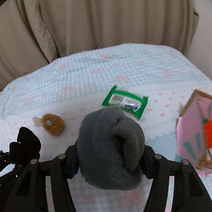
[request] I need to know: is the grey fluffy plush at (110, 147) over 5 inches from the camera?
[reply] no
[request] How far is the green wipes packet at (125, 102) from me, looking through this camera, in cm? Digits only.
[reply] 22
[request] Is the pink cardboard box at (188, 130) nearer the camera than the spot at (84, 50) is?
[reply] yes
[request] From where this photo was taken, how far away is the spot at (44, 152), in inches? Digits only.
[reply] 8
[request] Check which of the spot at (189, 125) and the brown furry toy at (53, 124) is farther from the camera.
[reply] brown furry toy at (53, 124)
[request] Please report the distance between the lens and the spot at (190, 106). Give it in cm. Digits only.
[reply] 16
